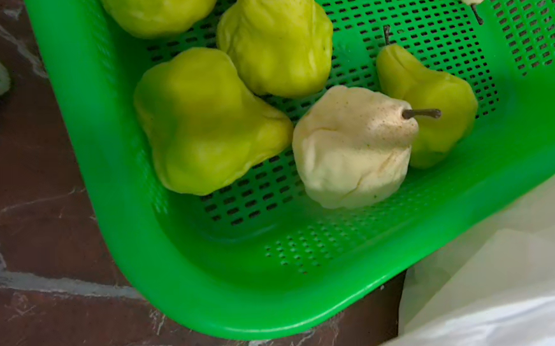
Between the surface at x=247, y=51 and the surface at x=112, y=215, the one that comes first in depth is the surface at x=112, y=215.
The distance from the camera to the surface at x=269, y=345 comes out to 274 millimeters.
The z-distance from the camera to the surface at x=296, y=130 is 257 millimeters.
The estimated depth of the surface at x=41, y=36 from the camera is 176 millimeters.
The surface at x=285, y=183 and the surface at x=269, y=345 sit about 93 millimeters from each other.
